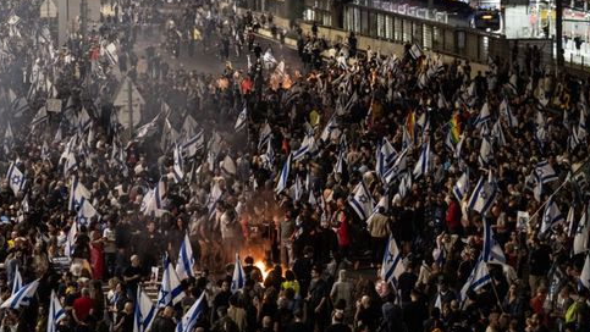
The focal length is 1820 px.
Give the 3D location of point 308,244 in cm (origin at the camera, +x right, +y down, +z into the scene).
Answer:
(21, 121, 2793)

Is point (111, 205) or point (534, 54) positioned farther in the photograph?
point (534, 54)

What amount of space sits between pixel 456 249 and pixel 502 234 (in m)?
1.61

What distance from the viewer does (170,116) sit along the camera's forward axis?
4213cm

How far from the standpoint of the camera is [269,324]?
2123cm

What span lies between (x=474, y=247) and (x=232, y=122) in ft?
66.3

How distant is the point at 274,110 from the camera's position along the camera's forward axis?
144ft

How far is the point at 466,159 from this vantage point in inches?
1283

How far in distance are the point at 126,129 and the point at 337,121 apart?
5175mm

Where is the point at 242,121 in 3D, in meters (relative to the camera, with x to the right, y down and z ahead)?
(-1.16, -0.99, 40.27)

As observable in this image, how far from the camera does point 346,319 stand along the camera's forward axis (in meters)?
23.1

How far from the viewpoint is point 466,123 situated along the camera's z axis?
37.8m

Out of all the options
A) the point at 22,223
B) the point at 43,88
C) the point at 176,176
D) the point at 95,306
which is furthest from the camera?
the point at 43,88

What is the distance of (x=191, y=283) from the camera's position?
2286 cm

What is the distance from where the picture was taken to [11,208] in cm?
3024

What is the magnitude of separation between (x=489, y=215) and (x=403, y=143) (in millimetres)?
7560

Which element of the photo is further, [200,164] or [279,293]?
[200,164]

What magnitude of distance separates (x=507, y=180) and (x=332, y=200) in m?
3.04

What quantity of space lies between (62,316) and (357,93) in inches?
907

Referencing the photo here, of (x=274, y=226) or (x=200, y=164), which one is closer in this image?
(x=274, y=226)

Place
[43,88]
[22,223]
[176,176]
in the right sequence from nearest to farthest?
[22,223] → [176,176] → [43,88]

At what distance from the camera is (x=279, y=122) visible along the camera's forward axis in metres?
42.1

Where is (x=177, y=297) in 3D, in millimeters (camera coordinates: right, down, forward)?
(-1448, 1622, 22414)
